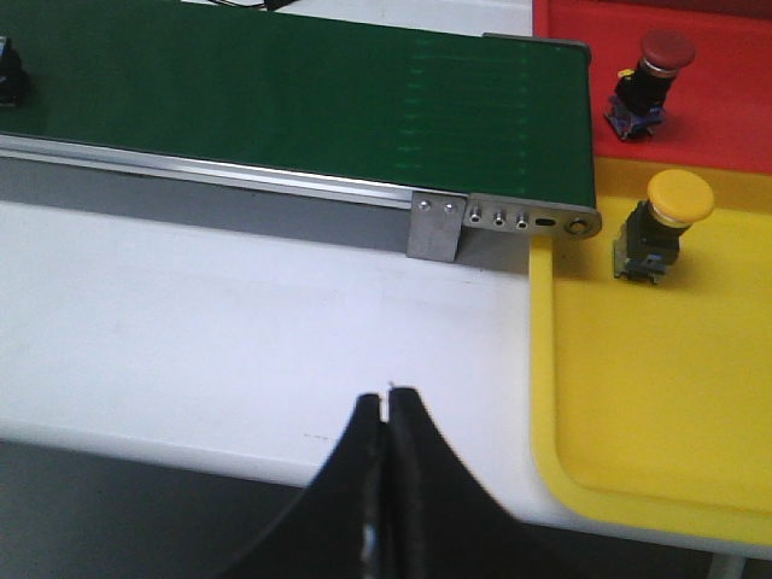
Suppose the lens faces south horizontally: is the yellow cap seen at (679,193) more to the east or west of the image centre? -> West.
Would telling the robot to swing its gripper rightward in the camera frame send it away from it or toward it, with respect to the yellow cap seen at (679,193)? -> Toward it.
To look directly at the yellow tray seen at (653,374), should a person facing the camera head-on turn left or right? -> Left.
